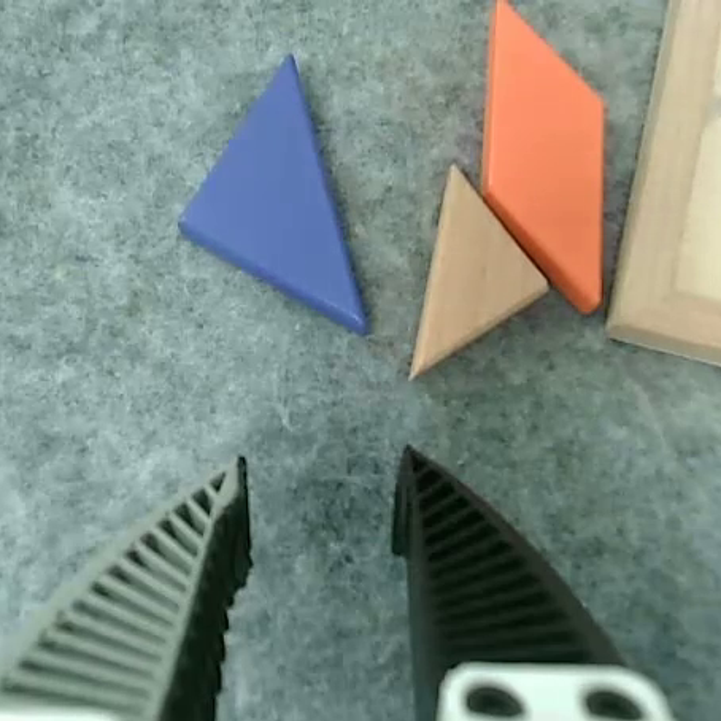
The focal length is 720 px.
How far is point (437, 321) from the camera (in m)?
0.15
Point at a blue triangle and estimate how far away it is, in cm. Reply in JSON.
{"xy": [275, 197], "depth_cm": 16.0}
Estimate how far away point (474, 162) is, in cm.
17.1
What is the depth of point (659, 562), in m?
0.15
